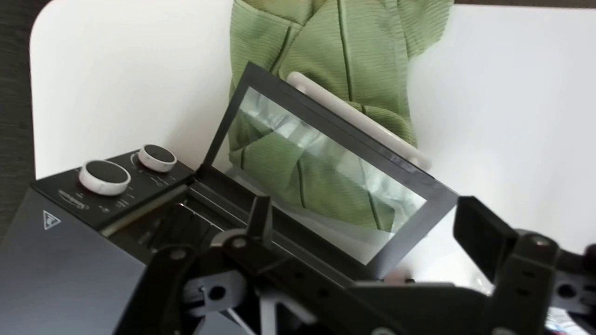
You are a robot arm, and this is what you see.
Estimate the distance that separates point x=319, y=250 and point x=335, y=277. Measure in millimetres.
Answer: A string stretched from point x=319, y=250 to point x=335, y=277 would measure 41mm.
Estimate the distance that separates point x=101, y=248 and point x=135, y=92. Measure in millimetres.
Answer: A string stretched from point x=101, y=248 to point x=135, y=92 would measure 267mm.
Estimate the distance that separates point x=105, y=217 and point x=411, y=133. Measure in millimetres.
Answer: A string stretched from point x=105, y=217 to point x=411, y=133 would measure 349mm.
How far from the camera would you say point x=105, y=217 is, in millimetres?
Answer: The distance between the lens and point x=105, y=217 is 301mm.
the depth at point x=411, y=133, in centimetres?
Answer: The z-distance from the camera to point x=411, y=133 is 43cm.
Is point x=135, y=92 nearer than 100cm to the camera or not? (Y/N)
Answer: Y.
